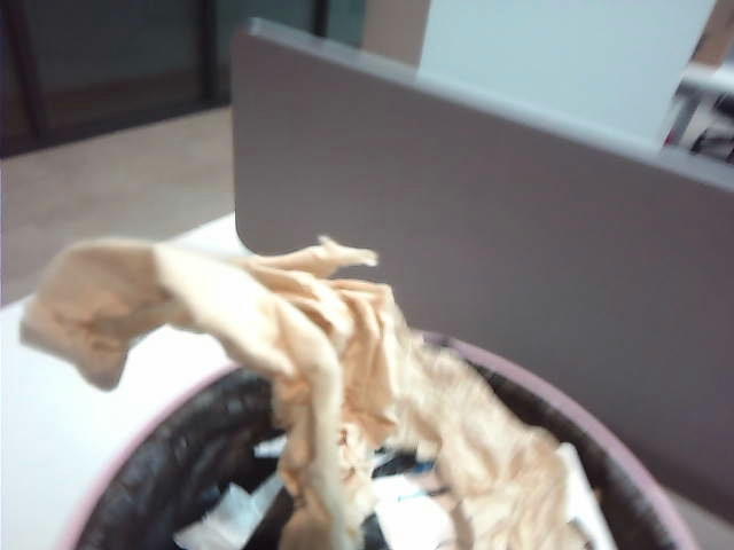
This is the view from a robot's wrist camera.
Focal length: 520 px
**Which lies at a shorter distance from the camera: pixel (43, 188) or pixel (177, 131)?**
pixel (43, 188)

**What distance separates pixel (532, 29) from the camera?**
approximately 5.5 feet

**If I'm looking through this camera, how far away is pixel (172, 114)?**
approximately 10.5 feet

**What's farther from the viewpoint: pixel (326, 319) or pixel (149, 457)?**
pixel (149, 457)

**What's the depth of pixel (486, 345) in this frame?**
approximately 1.9 feet

